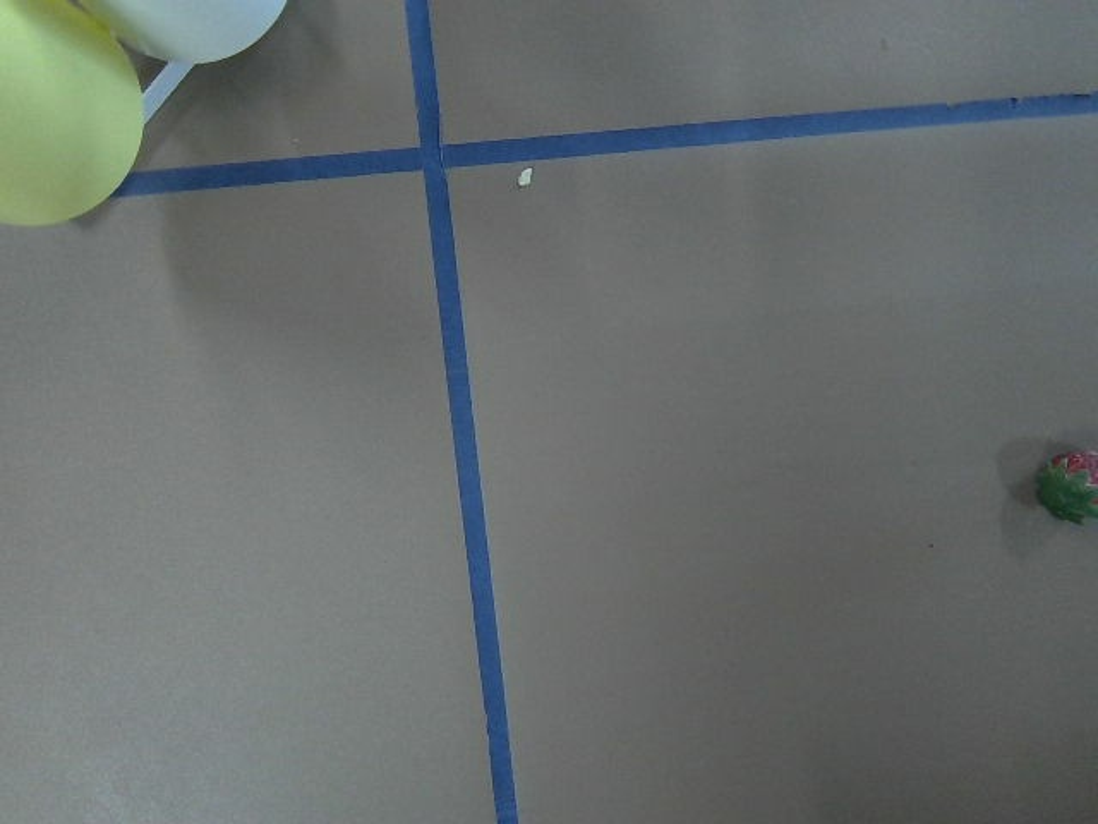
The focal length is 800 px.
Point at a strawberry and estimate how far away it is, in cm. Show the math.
Position in the image: (1071, 486)
Endpoints: (1066, 454), (1066, 521)
Span in pixels = 521 - 454 = 67 px
Physical span: about 3.0 cm
Distance = focal length * physical span / span in pixels = 800 * 3.0 / 67 = 35.8 cm
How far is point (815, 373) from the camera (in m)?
0.367
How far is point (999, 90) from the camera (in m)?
0.363
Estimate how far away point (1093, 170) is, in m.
0.369
